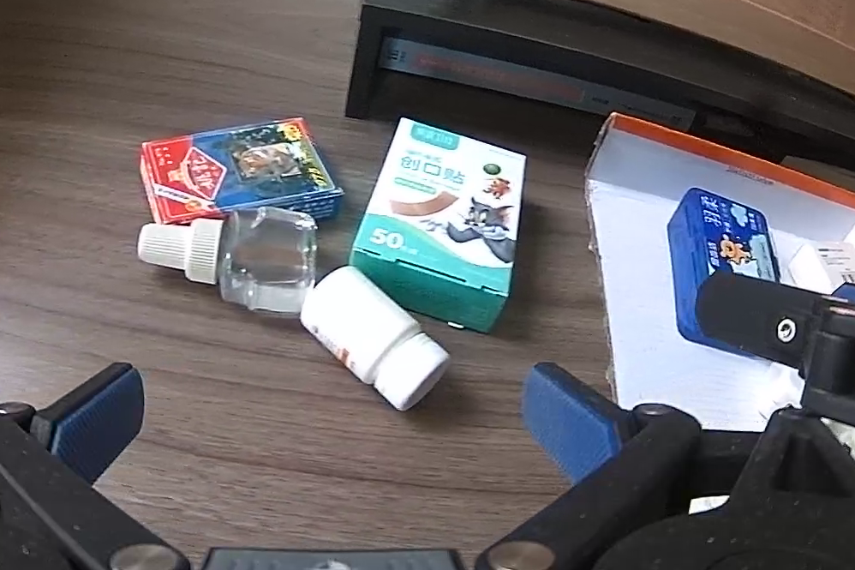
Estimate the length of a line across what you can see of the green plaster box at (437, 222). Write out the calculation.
Actual size ≈ 7.0 cm
Edges: (369, 199), (517, 250)
Apparent size = √((517 - 369)² + (250 - 199)²) = 157 px
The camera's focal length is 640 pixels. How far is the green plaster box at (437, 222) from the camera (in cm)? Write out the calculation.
Distance = focal length × actual size / apparent size = 640 × 7.0 / 157 = 28.5 cm
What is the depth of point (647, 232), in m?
0.342
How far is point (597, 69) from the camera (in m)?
0.333
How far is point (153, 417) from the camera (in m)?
0.233
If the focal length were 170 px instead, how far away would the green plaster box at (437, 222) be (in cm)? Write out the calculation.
Distance = focal length × actual size / apparent size = 170 × 7.0 / 157 = 7.6 cm
